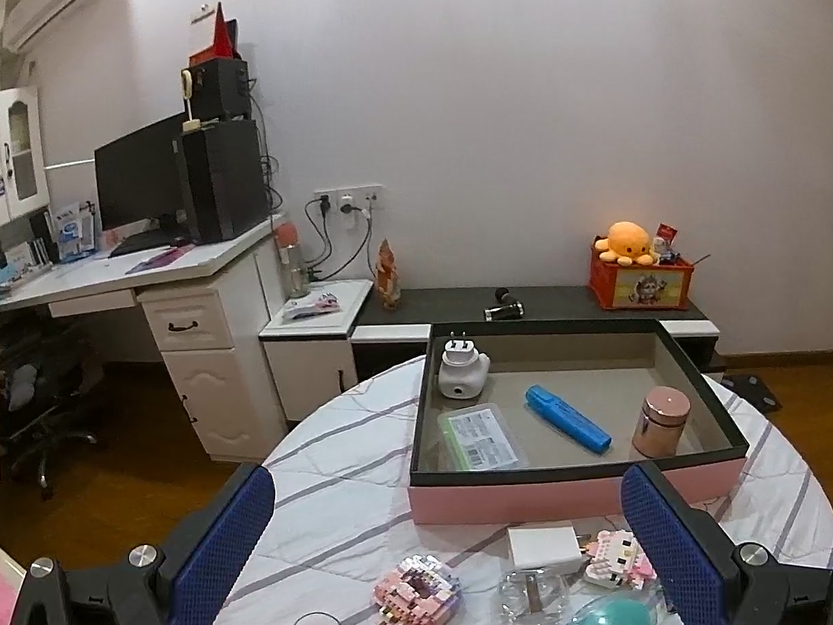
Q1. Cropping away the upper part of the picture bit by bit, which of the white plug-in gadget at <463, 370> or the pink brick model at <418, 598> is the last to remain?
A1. The pink brick model

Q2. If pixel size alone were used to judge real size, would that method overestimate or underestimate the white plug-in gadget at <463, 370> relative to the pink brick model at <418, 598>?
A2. Underestimate

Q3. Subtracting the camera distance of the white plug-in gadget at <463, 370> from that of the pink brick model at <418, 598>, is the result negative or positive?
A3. Negative

